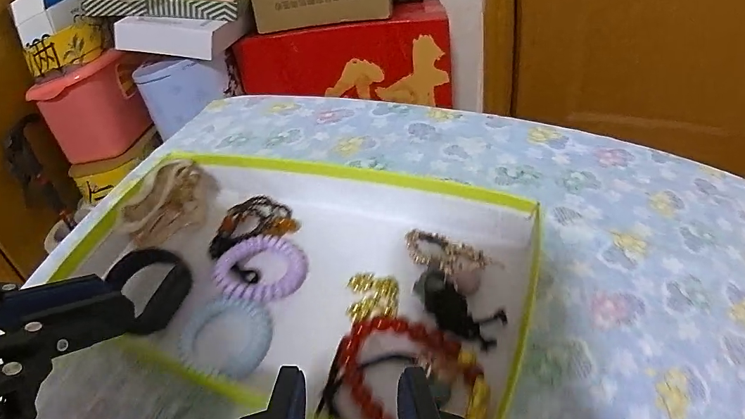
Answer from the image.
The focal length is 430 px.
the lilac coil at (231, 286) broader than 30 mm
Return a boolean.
True
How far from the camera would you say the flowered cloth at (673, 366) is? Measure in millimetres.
174
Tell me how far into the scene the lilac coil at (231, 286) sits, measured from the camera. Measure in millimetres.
249
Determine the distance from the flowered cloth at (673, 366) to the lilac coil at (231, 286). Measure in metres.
0.251
